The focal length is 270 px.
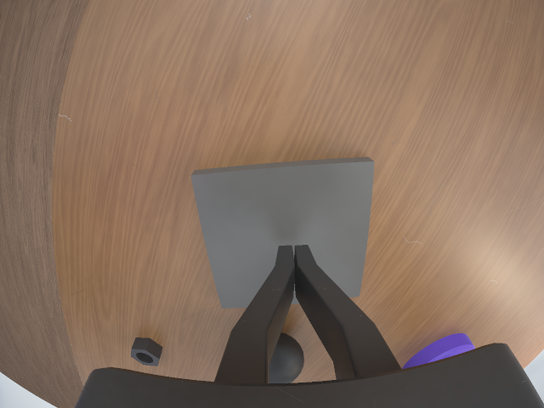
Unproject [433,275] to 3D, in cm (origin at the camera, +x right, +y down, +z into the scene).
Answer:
(12.3, 5.5, 17.6)

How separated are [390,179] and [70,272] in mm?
236

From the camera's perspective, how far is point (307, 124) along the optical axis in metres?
0.129

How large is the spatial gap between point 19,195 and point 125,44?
1.423m

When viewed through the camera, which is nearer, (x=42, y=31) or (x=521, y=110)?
(x=521, y=110)

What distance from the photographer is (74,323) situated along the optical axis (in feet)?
0.637

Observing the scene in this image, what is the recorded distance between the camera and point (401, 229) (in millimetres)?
157

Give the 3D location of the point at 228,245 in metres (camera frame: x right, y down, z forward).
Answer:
(-0.024, 0.023, 0.147)

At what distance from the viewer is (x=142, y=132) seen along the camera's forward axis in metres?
0.127

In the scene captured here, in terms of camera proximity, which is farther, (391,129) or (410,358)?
(410,358)

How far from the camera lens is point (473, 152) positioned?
0.445 feet

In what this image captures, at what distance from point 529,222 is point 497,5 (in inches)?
7.03

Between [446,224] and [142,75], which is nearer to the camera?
[142,75]

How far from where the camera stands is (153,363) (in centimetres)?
19.3

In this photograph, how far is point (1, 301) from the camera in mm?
1264

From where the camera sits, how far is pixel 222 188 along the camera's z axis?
0.133 metres

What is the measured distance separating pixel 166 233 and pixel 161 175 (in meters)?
0.036

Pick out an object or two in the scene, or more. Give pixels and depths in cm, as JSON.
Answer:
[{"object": "tile", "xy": [284, 216], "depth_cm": 14.0}, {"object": "nut", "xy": [148, 348], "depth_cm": 18.7}, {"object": "ball", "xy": [286, 360], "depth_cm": 15.8}]
